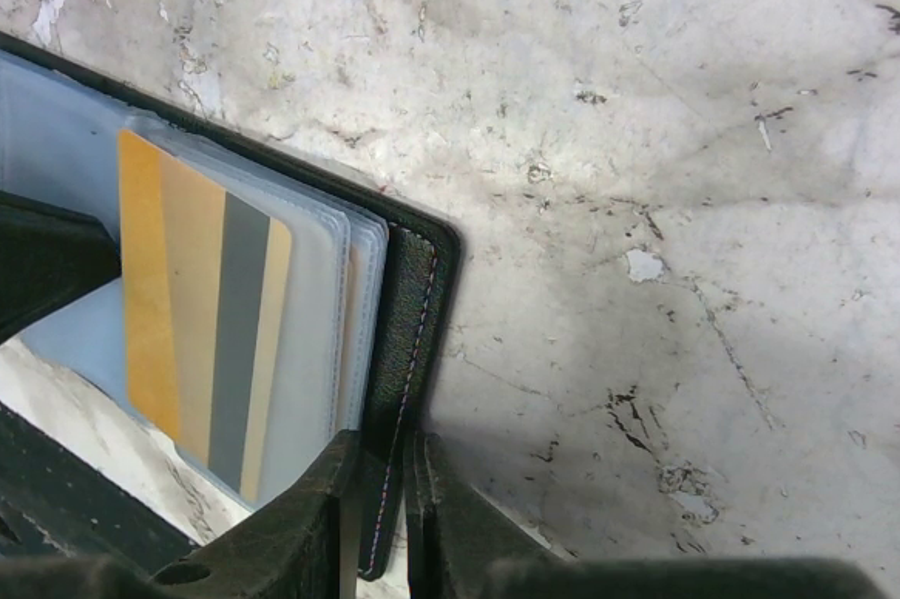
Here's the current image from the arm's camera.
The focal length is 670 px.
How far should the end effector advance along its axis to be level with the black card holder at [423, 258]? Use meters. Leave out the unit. 0.015
